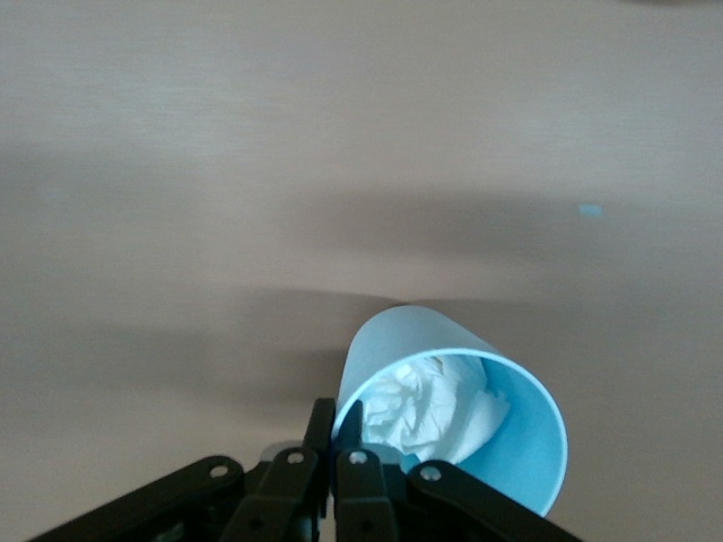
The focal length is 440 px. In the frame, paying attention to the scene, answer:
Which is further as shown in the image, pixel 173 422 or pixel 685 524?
pixel 685 524

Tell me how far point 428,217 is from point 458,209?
0.015m

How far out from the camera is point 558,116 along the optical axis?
201 millimetres

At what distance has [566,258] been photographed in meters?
0.218

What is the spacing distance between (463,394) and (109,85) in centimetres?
20.4

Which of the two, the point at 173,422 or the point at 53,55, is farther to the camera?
the point at 173,422

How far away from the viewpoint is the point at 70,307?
209 mm

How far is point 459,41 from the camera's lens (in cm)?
19.0

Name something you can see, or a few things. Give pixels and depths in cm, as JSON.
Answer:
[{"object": "cup", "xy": [522, 457], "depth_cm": 16.6}]

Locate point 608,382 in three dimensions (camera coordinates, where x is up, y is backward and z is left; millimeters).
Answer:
(-58, -237, -133)

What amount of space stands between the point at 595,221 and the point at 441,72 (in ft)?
0.342

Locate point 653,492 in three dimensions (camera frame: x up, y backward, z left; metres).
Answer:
(-0.129, -0.258, -0.171)

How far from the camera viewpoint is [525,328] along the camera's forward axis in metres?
0.226

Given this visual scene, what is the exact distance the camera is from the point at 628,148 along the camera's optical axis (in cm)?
20.7

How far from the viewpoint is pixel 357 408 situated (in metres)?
0.152

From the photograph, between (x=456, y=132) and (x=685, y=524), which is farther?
(x=685, y=524)

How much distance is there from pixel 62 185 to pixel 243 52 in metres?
0.101

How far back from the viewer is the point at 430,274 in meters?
0.216
